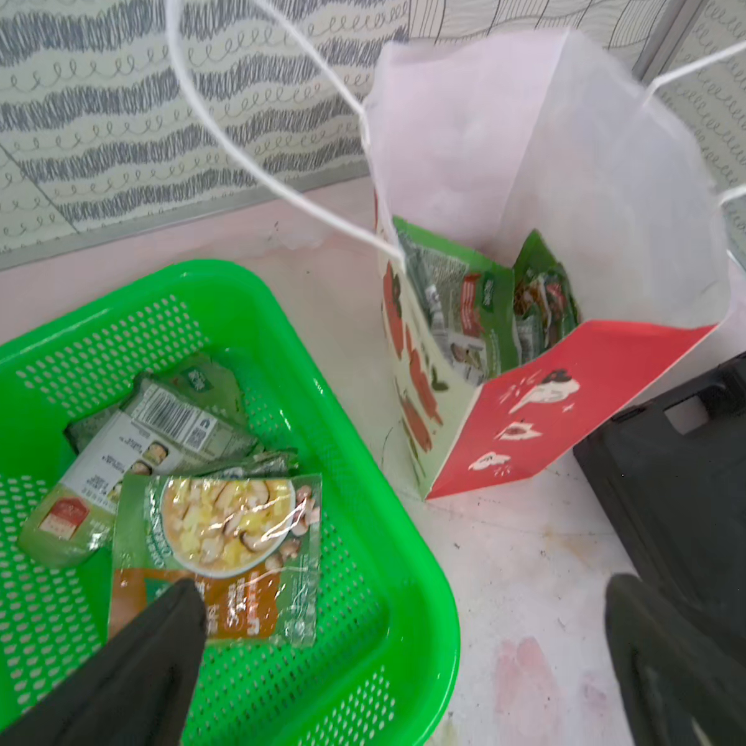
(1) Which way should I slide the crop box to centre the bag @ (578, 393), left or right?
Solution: right
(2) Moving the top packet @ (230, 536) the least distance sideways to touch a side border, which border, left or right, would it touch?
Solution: left
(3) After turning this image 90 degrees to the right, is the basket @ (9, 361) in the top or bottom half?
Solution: top
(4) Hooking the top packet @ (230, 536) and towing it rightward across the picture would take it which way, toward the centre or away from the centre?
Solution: toward the centre
